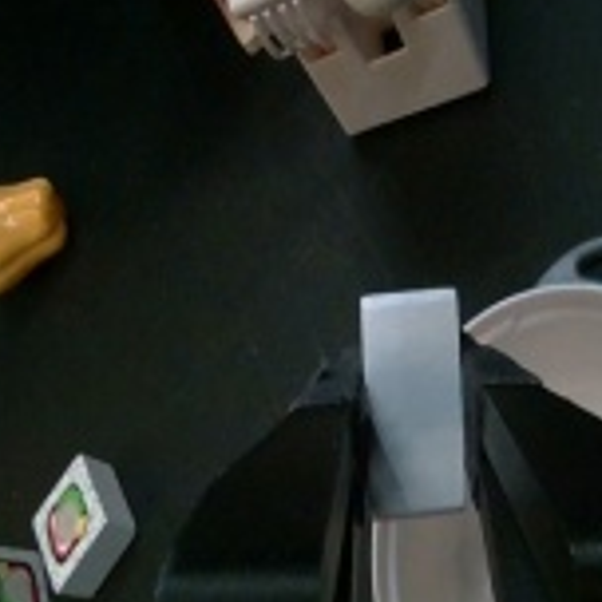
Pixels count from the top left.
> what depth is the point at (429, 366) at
122 mm
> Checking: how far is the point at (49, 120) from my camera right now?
476 mm
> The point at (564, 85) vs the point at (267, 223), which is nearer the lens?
the point at (564, 85)
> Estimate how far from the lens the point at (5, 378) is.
411 mm
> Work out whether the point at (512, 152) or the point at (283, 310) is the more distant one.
the point at (283, 310)
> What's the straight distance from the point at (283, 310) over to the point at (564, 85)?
152 mm
